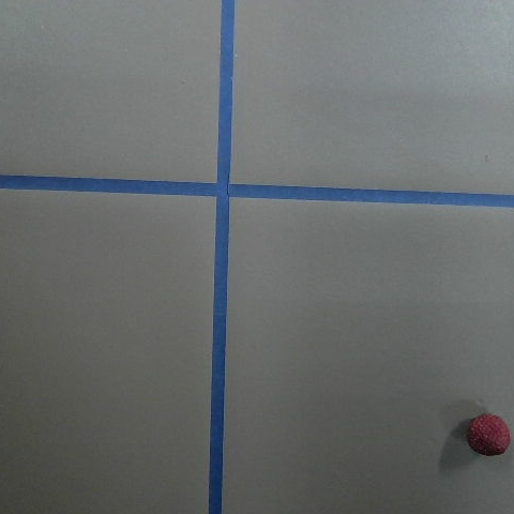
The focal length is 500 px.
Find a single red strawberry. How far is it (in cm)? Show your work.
Location: (488, 436)
Opposite edges: (489, 413), (489, 455)
Size in pixels = 455 - 413 = 42 px
Real size ≈ 3.0 cm
Distance = focal length × real size / size in pixels = 500 × 3.0 / 42 = 35.7 cm
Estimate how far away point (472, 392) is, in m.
0.390
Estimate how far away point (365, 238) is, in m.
0.381
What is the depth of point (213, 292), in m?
0.372
